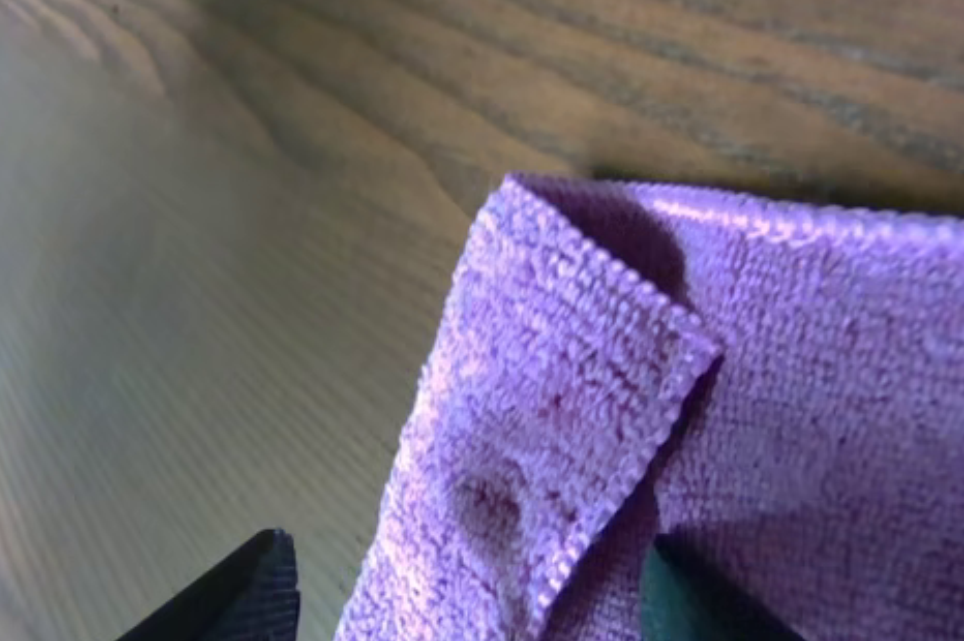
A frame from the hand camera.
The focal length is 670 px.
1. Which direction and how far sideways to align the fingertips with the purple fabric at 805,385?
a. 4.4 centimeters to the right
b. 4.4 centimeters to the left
a.
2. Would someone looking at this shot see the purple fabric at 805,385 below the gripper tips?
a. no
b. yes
a.
